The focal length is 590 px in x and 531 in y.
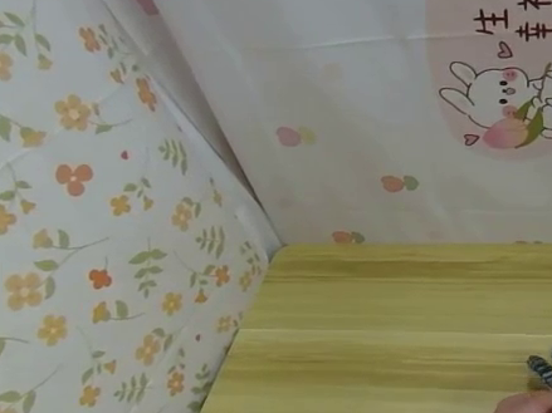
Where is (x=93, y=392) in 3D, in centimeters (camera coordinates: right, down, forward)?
(-16.9, 20.2, 64.5)

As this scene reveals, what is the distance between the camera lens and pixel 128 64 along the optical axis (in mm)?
711

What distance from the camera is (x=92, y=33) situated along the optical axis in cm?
66.4

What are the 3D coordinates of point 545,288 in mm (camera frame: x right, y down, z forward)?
(350, 120, 728)

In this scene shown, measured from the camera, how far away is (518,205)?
753 millimetres

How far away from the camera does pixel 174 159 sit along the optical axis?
75.3 cm

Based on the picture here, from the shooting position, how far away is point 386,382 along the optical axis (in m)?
0.700

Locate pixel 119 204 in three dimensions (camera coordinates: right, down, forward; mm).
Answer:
(-146, 0, 675)

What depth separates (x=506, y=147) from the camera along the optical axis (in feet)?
2.278

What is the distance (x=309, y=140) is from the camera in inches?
30.91

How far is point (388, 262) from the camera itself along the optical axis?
86.2 cm

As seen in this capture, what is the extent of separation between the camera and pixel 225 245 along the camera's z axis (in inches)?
32.57
